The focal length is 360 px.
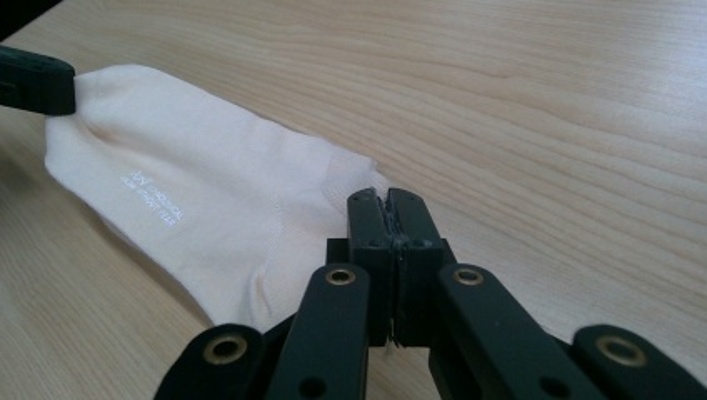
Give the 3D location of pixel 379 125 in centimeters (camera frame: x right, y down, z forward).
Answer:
(1.4, -3.8, 18.8)

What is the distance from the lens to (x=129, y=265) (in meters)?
0.175

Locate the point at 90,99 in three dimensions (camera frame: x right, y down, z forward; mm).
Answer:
(-136, -52, 187)

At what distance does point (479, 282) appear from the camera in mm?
71

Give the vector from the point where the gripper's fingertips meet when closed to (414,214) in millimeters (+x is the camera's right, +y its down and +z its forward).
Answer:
(7, -3, -20)

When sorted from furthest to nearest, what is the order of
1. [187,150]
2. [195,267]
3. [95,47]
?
1. [95,47]
2. [187,150]
3. [195,267]

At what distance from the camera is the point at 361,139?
0.608 feet

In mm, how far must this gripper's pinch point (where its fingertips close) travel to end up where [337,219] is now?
39

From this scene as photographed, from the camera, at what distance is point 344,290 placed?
2.68 inches

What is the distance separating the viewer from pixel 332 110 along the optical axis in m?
0.201

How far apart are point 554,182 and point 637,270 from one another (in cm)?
4.3

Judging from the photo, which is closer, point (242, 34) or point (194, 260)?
point (194, 260)

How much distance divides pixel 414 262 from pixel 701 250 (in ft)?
0.378

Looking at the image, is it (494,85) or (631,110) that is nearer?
(631,110)

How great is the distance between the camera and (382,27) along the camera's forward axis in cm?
23.4

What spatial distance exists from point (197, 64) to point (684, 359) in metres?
0.299

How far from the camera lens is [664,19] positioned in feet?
0.602

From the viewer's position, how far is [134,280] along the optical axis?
0.169 metres

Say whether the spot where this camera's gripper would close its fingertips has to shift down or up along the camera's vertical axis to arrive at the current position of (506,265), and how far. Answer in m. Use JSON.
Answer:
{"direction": "down", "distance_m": 0.018}

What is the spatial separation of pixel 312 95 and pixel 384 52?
5.2cm

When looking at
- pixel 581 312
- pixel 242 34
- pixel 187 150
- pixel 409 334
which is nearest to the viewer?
pixel 409 334

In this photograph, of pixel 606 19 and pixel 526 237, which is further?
pixel 606 19

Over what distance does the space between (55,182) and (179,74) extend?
106 mm

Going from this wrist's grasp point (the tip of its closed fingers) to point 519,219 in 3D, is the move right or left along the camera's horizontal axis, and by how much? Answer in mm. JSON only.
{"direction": "right", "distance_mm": 57}

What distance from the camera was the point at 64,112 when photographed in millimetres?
182

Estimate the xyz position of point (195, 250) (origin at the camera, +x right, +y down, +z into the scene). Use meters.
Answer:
(-0.066, 0.022, 0.153)

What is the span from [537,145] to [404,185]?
0.201 ft
